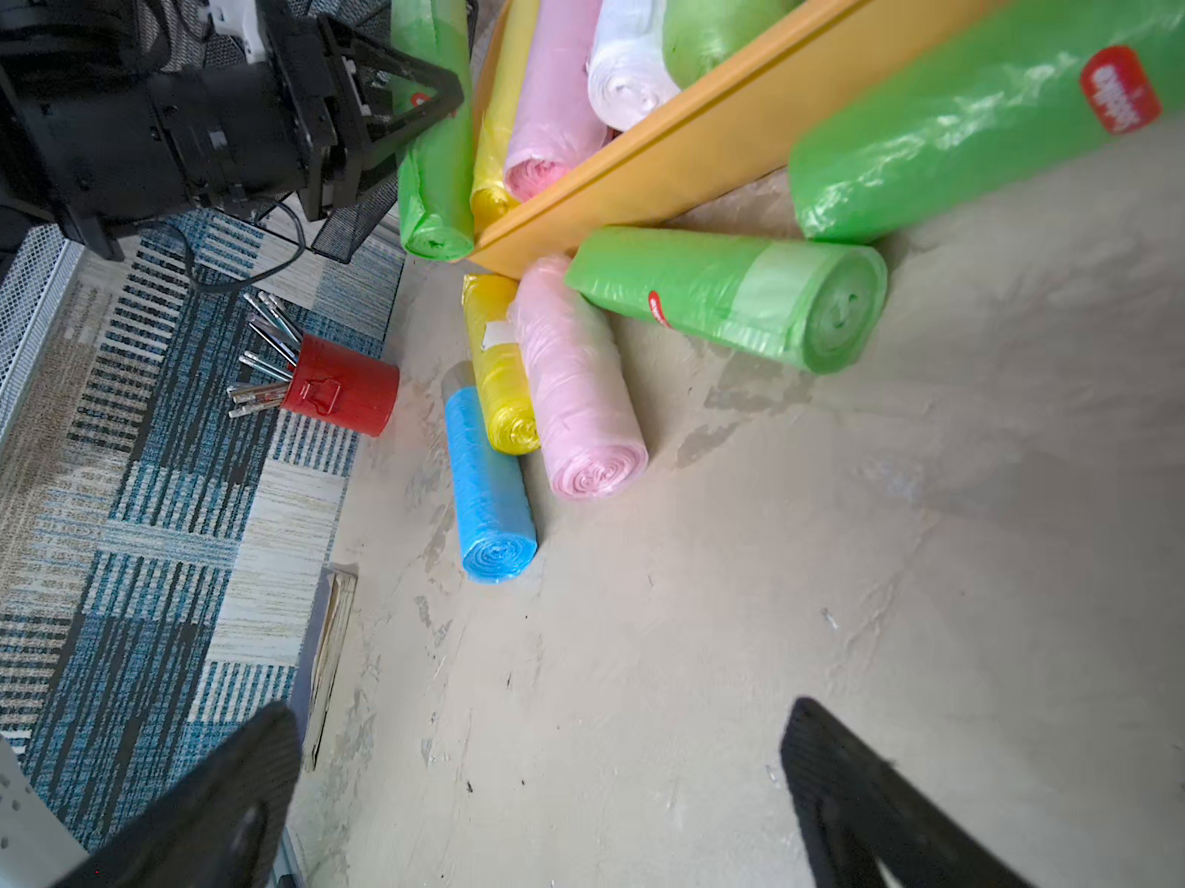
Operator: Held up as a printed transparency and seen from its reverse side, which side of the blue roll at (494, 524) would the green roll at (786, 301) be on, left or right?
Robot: left
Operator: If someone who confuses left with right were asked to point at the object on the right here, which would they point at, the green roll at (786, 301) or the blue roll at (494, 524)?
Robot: the blue roll
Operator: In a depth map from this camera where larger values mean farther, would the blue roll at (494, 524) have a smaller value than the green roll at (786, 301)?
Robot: no
